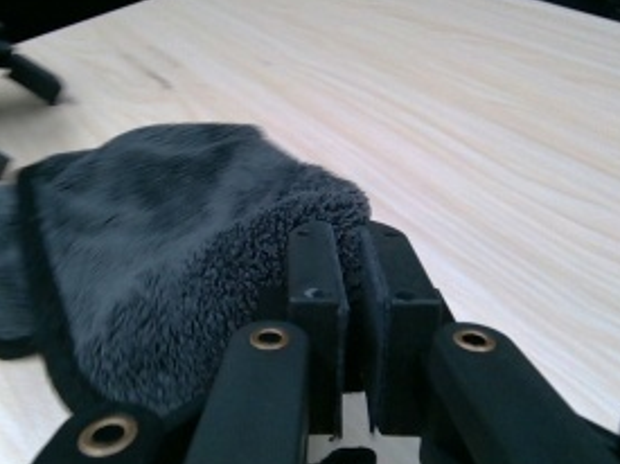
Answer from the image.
Query: Distance from camera to pixel (481, 264): does it exceed 100 mm?
Result: Yes.
Query: Distance of pixel (104, 46) from the lens (mm)?
Result: 460 mm.
Query: what depth is pixel (539, 302) at
Give it in mm.
Result: 232 mm.
Query: Can you estimate how far pixel (481, 264) is from pixel (569, 269) (mm)?
Result: 42 mm.
Query: Range to pixel (569, 269) (mm)?
Result: 245 mm.
Query: From this vantage point, how far off is pixel (456, 70) (mm)?
Result: 385 mm.
Query: distance camera pixel (447, 289)
Give it in mm.
Result: 240 mm.
Query: What distance is pixel (481, 318) from the camera at (mm)?
Result: 228 mm.
